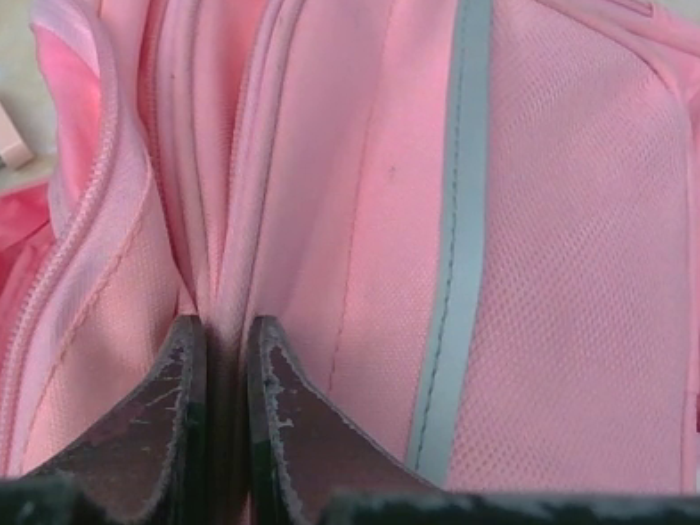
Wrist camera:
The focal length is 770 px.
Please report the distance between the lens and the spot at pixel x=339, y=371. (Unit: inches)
5.9 inches
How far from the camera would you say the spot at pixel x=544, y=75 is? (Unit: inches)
7.5 inches
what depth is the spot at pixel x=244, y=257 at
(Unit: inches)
5.6 inches
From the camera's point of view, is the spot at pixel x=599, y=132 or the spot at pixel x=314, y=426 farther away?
The spot at pixel x=599, y=132
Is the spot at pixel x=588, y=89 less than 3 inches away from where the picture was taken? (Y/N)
N
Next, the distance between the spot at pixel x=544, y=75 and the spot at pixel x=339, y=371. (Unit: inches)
3.6 inches
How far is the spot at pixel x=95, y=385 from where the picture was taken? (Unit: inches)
5.0 inches
